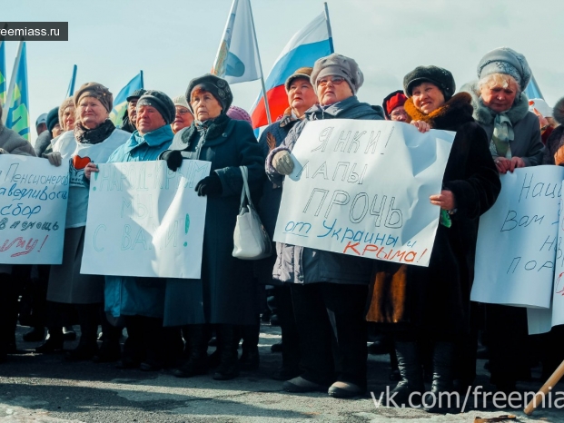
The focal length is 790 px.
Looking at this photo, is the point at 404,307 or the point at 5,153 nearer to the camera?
the point at 404,307

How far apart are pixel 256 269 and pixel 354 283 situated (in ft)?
3.40

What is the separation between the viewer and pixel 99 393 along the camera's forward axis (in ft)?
16.2

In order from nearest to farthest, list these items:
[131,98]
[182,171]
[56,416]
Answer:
[56,416] → [182,171] → [131,98]

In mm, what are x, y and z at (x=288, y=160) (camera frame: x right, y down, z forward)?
(40, -324, 4969)

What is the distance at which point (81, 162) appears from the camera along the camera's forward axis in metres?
6.32

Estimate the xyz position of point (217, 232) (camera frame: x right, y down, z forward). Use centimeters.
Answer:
(-46, 15, 557)

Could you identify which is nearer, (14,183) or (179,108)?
(14,183)

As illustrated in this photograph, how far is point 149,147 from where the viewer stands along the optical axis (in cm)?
602

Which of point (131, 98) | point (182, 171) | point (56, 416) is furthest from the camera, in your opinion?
point (131, 98)

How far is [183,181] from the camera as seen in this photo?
5.65 m

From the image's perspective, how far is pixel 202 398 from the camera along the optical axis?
4.81 metres

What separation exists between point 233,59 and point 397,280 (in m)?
5.53

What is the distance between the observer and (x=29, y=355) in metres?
6.62

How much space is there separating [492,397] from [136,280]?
2.62 m

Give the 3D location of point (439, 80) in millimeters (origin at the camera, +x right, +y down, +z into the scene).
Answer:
(923, -771, 4625)

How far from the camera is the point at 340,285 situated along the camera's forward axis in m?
4.83

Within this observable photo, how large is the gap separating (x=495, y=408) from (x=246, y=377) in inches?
75.1

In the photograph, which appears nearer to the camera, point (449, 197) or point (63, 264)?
point (449, 197)

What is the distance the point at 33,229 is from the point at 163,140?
4.08ft

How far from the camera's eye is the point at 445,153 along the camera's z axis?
4.47 metres

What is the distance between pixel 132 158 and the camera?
6.05 meters

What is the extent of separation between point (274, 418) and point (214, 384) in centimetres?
113
